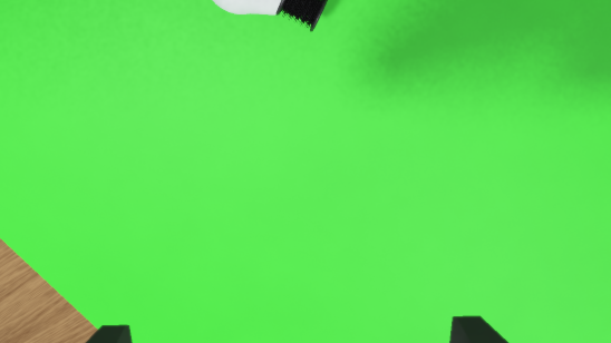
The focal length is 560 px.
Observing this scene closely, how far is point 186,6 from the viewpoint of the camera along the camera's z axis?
0.177 meters

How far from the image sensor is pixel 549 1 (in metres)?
0.169

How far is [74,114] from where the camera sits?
0.197 m

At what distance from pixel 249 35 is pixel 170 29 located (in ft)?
0.086

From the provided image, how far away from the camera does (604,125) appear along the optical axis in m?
0.184

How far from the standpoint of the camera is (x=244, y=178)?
0.667ft

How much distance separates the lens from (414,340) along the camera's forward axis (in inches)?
9.10

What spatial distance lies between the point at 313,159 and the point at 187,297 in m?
0.084

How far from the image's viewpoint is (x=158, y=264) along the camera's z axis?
0.224 metres

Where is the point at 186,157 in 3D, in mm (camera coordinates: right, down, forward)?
(-43, -5, 201)

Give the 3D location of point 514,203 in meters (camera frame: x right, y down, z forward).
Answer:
(0.074, 0.011, 0.199)

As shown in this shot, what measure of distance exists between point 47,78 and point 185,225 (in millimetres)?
73

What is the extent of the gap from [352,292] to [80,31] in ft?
0.457

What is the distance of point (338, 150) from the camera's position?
0.195 metres

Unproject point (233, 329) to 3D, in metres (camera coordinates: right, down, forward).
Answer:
(-0.031, 0.067, 0.236)

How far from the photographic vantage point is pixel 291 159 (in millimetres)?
198
